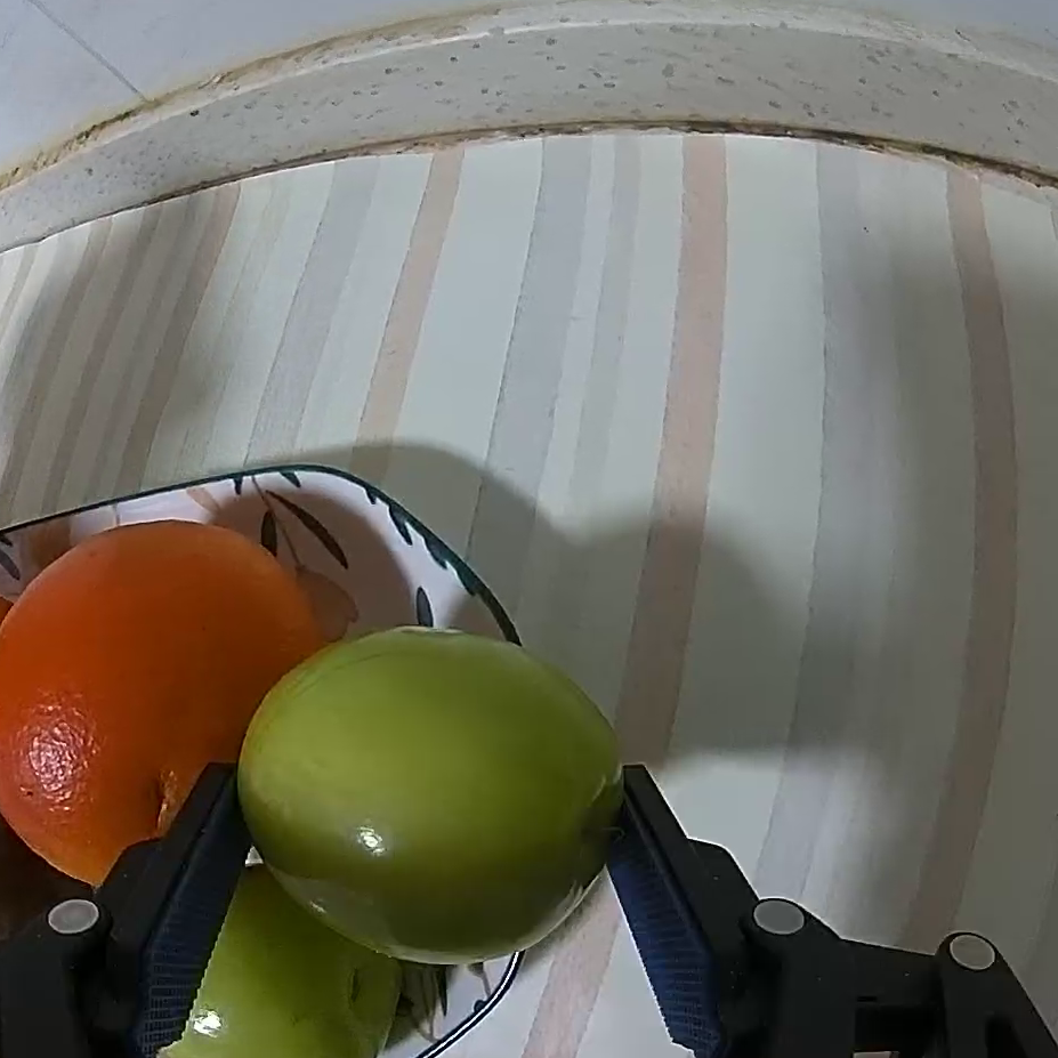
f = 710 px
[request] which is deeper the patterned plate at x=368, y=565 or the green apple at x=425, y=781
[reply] The patterned plate, by depth.
